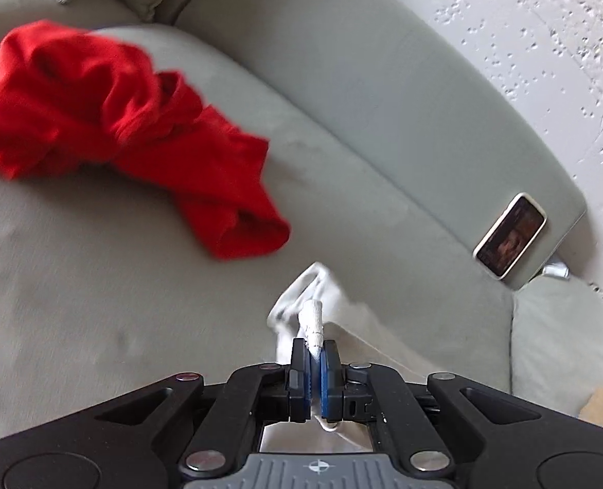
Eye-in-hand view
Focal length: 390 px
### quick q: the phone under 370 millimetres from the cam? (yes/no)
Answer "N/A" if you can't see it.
No.

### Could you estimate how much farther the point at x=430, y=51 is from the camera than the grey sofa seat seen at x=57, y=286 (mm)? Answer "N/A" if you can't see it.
362 millimetres.

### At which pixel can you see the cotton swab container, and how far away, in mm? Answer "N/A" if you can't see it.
N/A

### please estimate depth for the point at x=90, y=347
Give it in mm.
193 millimetres.

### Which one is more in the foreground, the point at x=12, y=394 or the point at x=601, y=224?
The point at x=12, y=394.

